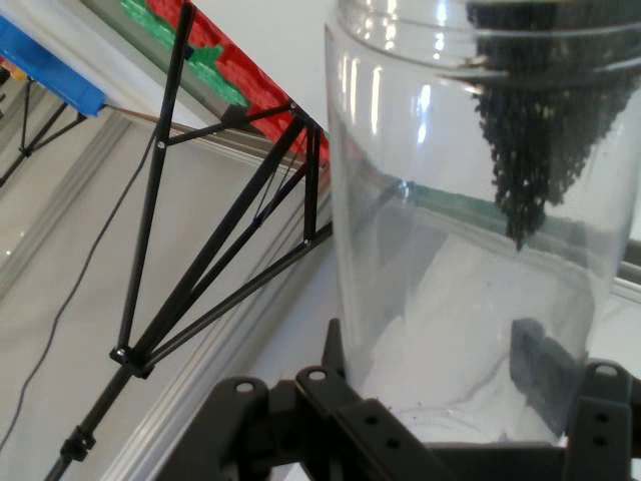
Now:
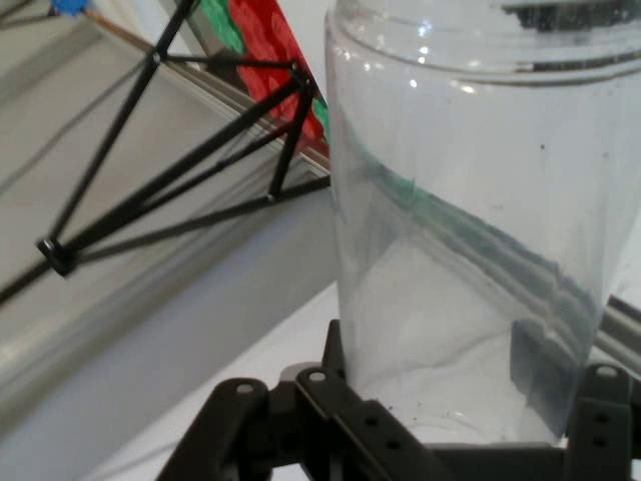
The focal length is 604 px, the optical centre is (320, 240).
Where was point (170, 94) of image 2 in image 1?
[203, 158]
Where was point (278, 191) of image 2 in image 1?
[313, 235]
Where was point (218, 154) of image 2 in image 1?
[254, 209]
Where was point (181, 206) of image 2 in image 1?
[239, 267]
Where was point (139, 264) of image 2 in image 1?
[215, 335]
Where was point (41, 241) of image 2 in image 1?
[114, 351]
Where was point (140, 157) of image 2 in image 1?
[193, 228]
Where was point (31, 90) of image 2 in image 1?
[85, 194]
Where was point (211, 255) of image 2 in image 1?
[279, 305]
